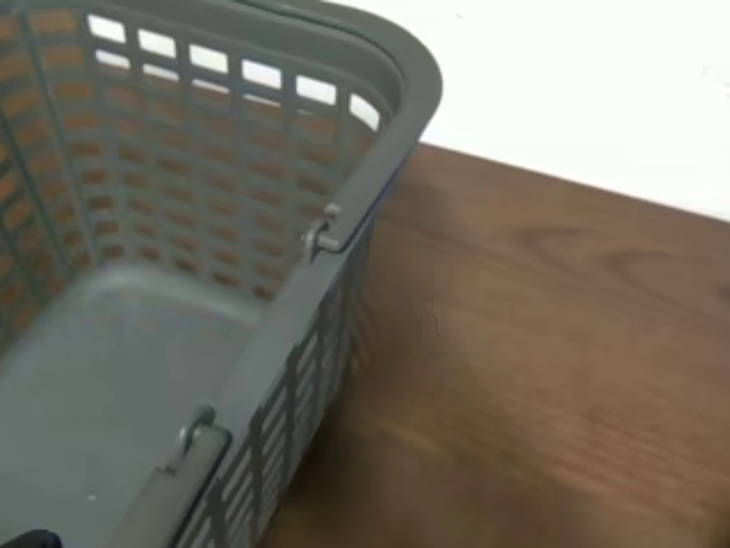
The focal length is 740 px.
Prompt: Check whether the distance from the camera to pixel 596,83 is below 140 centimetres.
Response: Yep

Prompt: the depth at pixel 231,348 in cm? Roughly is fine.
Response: 59 centimetres

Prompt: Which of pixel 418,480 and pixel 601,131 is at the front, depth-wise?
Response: Pixel 418,480

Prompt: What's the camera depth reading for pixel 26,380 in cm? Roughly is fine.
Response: 56 centimetres

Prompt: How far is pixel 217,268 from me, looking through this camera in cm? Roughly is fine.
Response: 59 centimetres

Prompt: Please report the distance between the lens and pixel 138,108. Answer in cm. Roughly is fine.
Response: 51 centimetres

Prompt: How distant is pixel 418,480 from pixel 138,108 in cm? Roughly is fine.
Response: 32 centimetres

